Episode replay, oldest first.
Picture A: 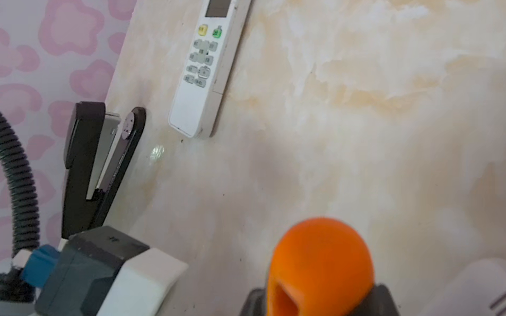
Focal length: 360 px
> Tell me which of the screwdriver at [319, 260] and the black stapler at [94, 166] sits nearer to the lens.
the screwdriver
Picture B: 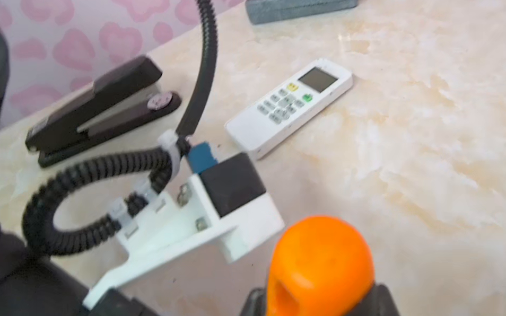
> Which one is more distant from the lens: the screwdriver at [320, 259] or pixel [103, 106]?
pixel [103, 106]
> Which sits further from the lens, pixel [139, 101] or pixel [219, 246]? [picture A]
pixel [139, 101]
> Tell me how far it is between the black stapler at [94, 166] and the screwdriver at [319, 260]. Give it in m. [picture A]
0.376 m
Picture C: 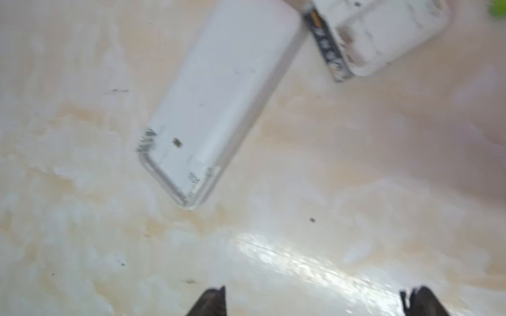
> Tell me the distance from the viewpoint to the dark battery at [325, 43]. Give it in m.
0.175 m
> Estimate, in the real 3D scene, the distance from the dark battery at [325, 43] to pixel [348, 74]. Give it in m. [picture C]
0.020 m
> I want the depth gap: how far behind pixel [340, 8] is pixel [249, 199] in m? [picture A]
0.043 m
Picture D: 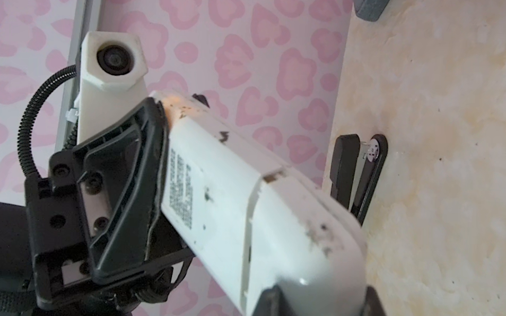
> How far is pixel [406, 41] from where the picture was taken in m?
0.407 m
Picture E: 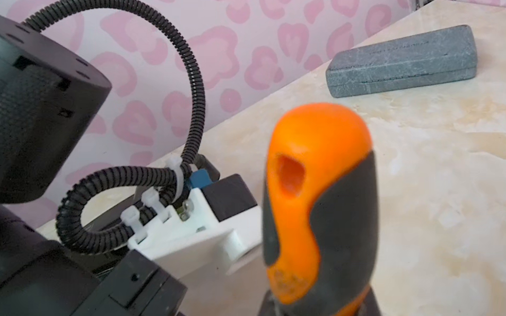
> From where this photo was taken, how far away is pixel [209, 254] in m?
0.218 m
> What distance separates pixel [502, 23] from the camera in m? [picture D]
0.271 m
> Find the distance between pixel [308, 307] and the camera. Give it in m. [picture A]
0.072 m
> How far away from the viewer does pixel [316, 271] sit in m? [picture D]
0.087 m
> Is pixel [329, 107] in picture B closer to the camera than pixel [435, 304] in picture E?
no
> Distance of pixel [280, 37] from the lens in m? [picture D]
0.626 m
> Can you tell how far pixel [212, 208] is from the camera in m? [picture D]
0.131 m
